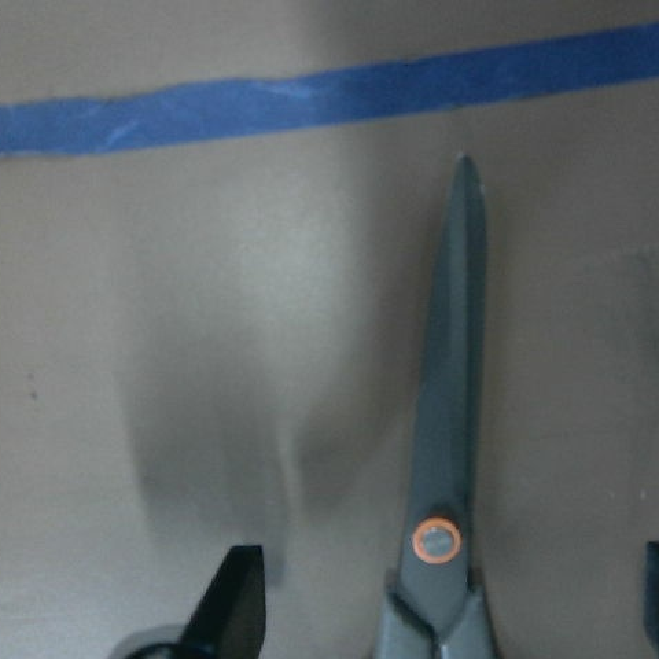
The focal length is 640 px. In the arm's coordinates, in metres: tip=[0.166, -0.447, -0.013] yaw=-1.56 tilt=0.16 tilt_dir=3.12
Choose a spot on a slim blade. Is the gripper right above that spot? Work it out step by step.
Slim blade: pixel (452, 371)
Where the gripper would land: (449, 559)
Offset right in the picture ~ 0.000 m
Offset up in the picture ~ 0.053 m
Picture right, in the arm's axes = (cos(yaw), sin(yaw)) = (cos(-1.56), sin(-1.56)) = (0.011, -1.000)
Picture up, in the arm's axes = (-sin(yaw), cos(yaw)) = (1.000, 0.011)
Move = offset right * picture right + offset up * picture up = 0.000 * (0.011, -1.000) + 0.053 * (1.000, 0.011) = (0.053, 0.001) m
New position = tip + move = (0.166, -0.447) + (0.053, 0.001) = (0.219, -0.446) m
Length of the move = sqrt(0.053**2 + 0.001**2) = 0.053 m
Lined up (within 0.02 m)? 0.053 >= 0.02, so no
